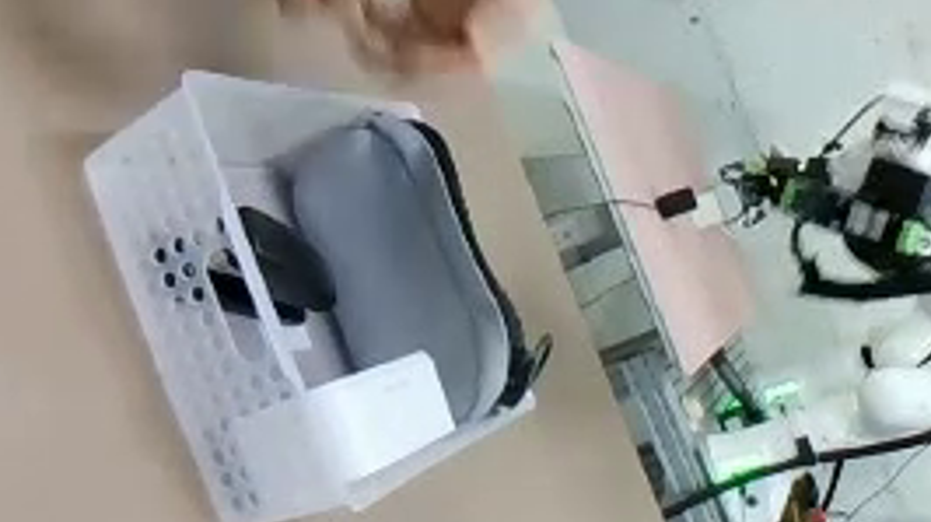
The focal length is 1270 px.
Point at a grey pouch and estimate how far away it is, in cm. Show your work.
Pixel: (379, 211)
Opposite edges: (341, 131), (479, 419)
Apparent span = sqrt((479 - 341)**2 + (419 - 131)**2) = 319 px
Physical span ~ 18.8 cm
Depth = focal length * physical span / apparent span = 1270 * 18.8 / 319 = 74.8 cm
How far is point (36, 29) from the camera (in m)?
0.562
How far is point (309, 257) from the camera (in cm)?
72.7
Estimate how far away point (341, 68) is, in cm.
89.3
